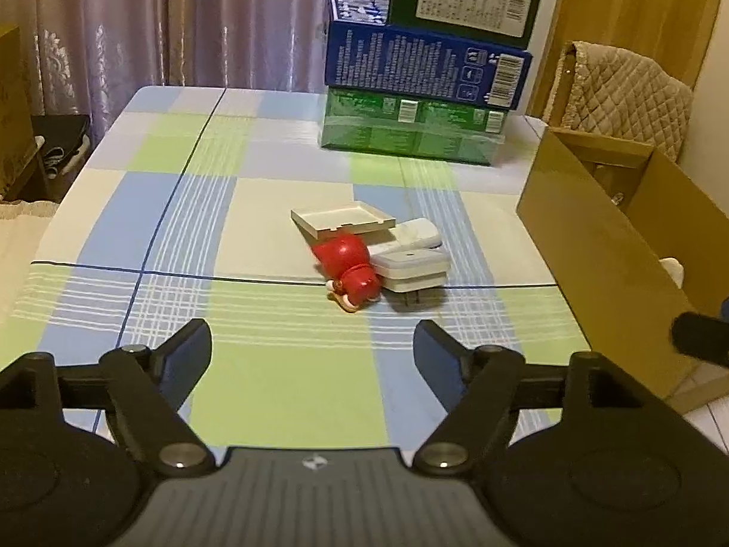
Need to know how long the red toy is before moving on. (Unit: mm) 67
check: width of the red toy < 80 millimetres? yes
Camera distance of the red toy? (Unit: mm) 407
